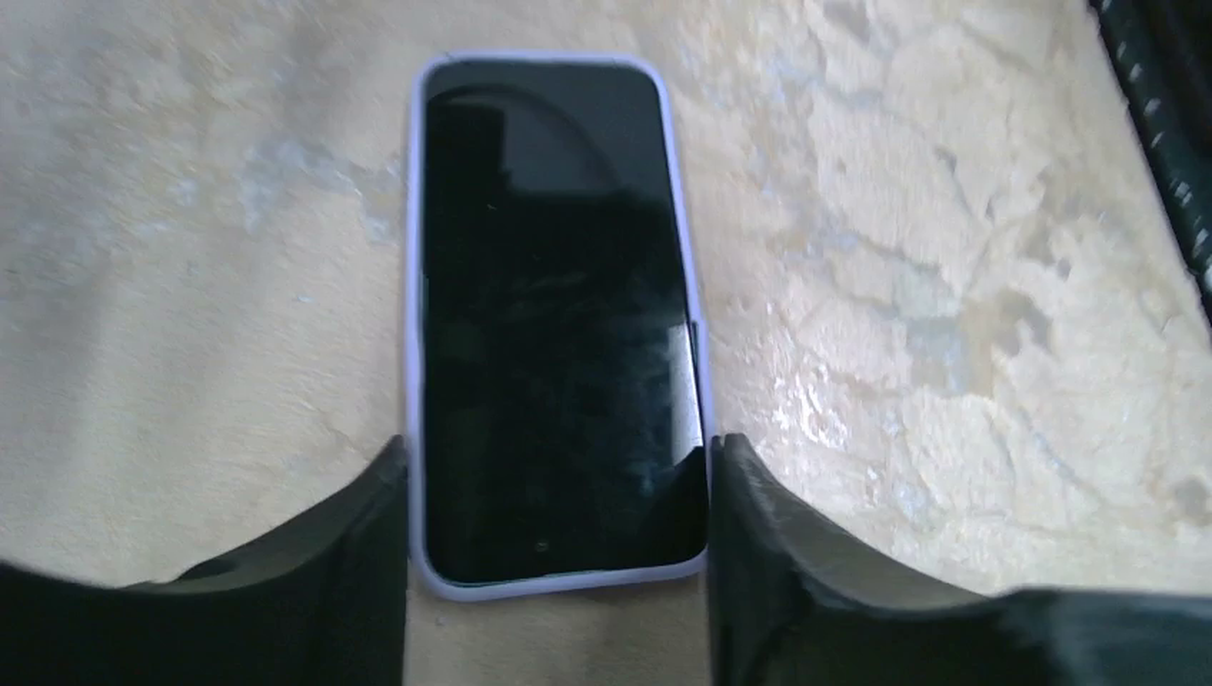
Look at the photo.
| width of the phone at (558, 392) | 8.0 cm |
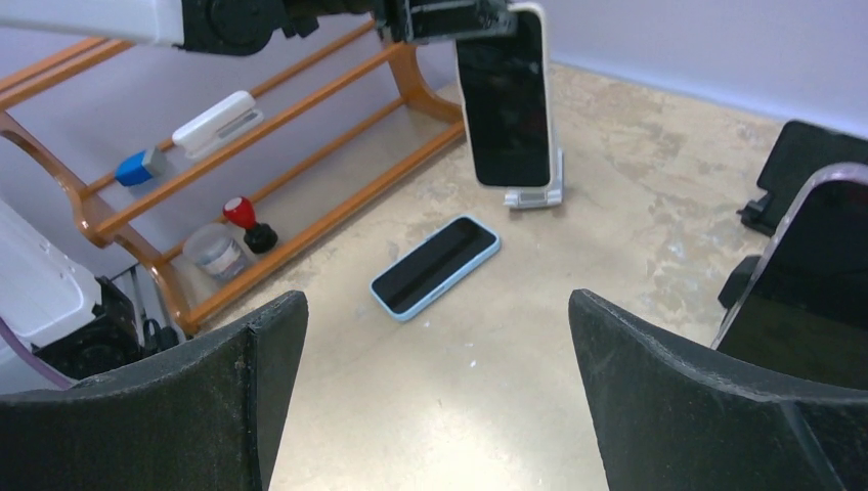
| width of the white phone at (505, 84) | 7.2 cm |
